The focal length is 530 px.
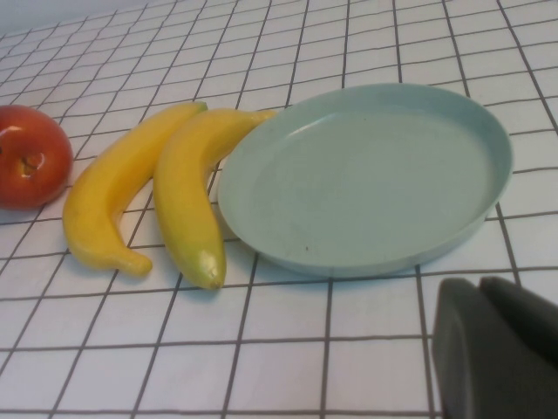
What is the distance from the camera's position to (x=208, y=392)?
26.2 cm

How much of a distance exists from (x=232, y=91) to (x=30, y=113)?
174 mm

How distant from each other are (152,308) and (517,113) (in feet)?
0.887

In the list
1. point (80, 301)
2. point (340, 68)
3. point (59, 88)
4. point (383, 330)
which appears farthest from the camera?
point (59, 88)

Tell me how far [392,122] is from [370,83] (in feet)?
0.270

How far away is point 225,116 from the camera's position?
0.393m

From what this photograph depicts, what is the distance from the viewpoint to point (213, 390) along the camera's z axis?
0.859 ft

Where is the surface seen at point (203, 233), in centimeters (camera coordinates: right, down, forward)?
(-4.2, 0.7, 30.2)

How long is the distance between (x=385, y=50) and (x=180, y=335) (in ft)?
1.050

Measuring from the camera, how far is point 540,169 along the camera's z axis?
1.029ft

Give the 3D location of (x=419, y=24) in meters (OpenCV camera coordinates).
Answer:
(0.132, -0.182, 0.493)

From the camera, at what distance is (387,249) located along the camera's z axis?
0.942 feet

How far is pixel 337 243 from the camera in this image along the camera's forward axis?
0.987 ft

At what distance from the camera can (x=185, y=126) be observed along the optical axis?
0.386 m

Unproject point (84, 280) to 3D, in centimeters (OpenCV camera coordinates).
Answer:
(-13.0, 4.0, 35.8)

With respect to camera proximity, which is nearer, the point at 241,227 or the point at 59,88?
the point at 241,227

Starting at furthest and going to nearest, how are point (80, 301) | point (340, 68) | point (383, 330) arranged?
1. point (340, 68)
2. point (80, 301)
3. point (383, 330)

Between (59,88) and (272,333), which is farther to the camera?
(59,88)

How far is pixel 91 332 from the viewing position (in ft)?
1.049

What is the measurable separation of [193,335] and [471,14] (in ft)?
1.261

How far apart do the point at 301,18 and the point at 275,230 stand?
0.340 m

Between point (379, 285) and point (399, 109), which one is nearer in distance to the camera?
point (379, 285)

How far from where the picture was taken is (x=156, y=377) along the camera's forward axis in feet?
0.909
